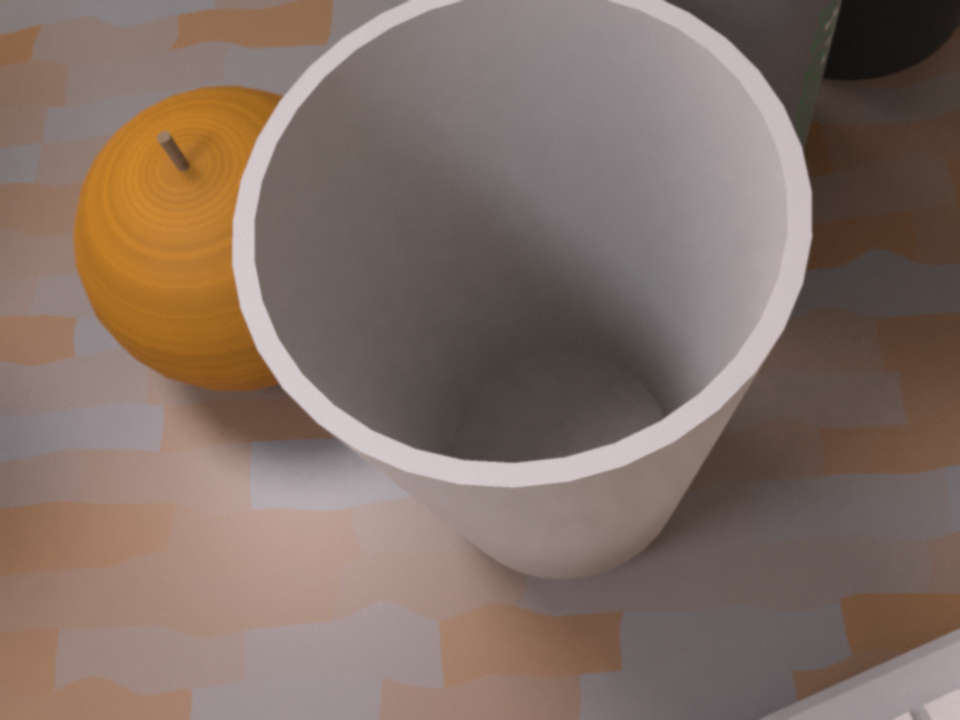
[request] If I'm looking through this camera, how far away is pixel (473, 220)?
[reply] About 20.9 cm
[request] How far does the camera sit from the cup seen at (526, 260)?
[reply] About 22.5 cm
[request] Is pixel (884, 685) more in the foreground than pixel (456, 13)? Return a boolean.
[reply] False
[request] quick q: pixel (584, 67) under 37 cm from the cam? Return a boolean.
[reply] True
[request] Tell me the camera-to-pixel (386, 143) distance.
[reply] About 18.1 cm
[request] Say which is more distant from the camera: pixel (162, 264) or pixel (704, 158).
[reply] Pixel (162, 264)
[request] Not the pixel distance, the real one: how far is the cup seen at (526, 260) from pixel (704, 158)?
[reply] About 5.8 cm
